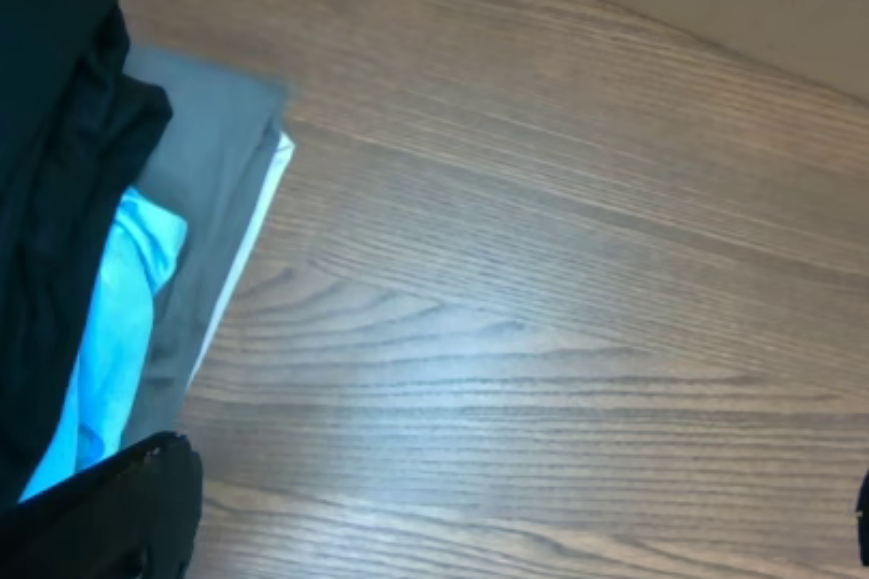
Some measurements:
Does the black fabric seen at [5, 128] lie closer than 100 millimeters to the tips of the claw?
No.
